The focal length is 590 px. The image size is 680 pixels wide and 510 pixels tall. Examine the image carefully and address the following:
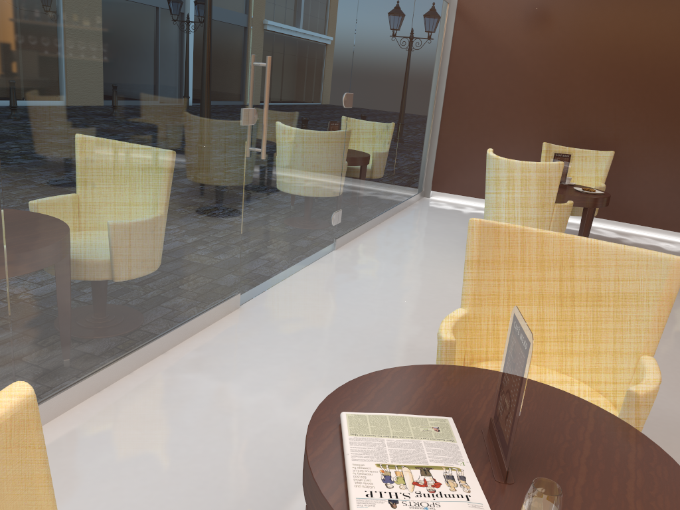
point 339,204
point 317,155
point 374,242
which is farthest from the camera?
point 374,242

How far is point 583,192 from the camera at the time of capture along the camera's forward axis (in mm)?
5400

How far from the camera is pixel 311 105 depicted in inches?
166

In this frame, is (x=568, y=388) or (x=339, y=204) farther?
(x=339, y=204)

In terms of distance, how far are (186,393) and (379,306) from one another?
1655mm

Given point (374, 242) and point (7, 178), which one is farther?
point (374, 242)

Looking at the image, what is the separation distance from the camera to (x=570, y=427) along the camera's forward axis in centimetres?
149

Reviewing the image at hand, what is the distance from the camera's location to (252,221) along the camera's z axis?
12.3 ft

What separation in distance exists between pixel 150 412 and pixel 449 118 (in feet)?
20.6

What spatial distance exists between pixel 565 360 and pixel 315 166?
8.84 feet

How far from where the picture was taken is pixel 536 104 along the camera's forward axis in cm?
742

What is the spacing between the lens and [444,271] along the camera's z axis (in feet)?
16.2

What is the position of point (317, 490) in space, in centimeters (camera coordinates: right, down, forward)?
(-5, 47, 119)

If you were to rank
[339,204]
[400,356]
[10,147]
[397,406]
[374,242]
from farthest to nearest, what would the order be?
1. [374,242]
2. [339,204]
3. [400,356]
4. [10,147]
5. [397,406]

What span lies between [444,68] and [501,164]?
342cm

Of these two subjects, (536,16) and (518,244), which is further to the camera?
(536,16)

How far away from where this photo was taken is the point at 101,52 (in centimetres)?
232

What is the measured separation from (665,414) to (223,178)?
264cm

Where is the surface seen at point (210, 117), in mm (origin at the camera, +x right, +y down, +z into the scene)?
(-679, -721, 3097)

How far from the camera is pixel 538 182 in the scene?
459 cm

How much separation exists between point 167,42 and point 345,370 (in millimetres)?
1821

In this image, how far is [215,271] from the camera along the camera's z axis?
11.3ft

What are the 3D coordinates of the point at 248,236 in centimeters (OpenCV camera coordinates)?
(-58, -12, 373)
